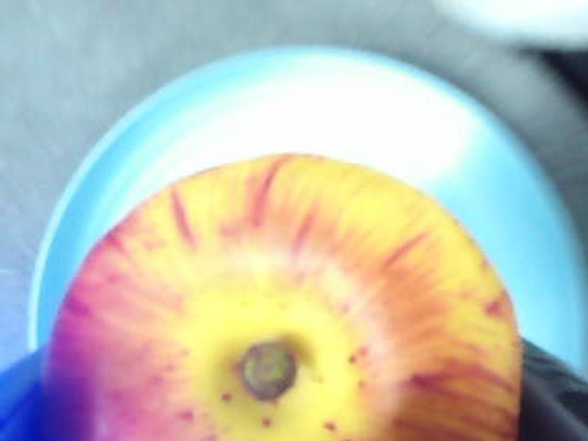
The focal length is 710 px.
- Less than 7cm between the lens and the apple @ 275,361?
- no
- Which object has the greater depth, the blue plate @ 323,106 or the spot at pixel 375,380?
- the blue plate @ 323,106
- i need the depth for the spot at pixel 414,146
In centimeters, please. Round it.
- 28cm
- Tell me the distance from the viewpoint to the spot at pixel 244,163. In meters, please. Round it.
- 0.10m
